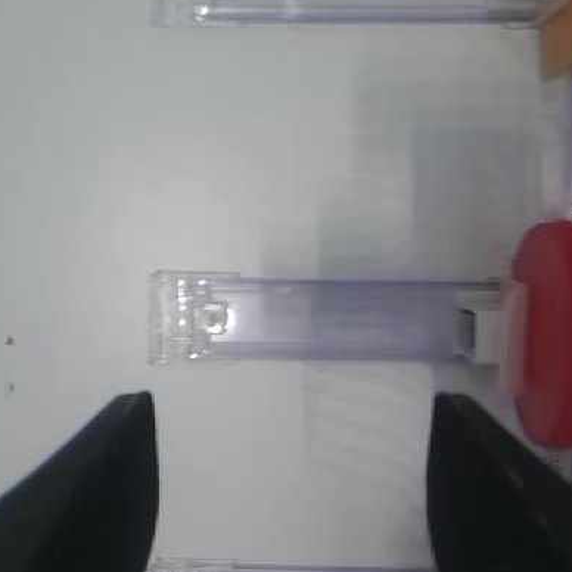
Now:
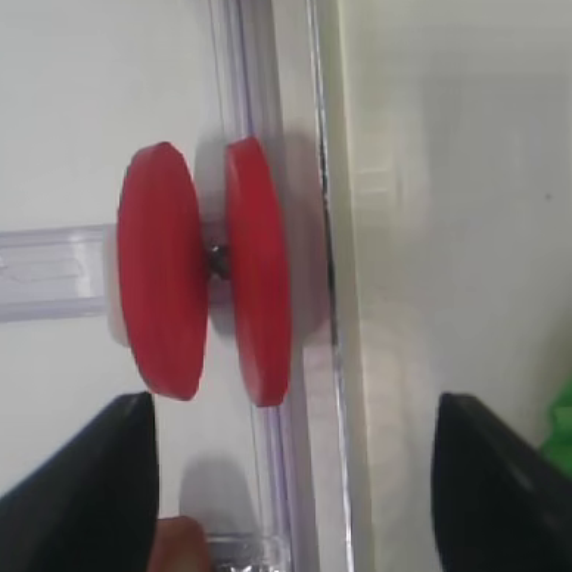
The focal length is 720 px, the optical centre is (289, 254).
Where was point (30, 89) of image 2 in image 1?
[377, 155]
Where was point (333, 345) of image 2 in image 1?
out of view
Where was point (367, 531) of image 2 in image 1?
out of view
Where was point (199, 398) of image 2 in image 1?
hidden
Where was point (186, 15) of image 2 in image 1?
[530, 105]
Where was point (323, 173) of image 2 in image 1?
out of view
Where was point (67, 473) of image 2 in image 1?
on the gripper
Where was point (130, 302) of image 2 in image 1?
out of view
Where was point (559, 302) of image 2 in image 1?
out of view
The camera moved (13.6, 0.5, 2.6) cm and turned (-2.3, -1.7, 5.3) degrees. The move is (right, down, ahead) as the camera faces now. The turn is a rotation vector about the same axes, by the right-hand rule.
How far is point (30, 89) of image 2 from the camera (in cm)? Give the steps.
Same point in image 1: (377, 155)
Lens distortion: small
Without the rotation = (377, 155) rotated by (2.3, 1.7, -5.3) degrees = (388, 116)
Parallax in x = 388 - 30 = 358 px
Pixels from centre = 388 - 289 = 99 px
Depth = (focal length * move right - pixels from centre * move ahead) / parallax = (720 * 13.6 - 99 * 2.6) / 358 = (9792 - 257.4) / 358 = 9534.6 / 358 = 26.6 cm
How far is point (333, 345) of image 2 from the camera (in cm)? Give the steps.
Same point in image 1: out of view, so can't triangulate
Estimated depth ~ 27.1 cm
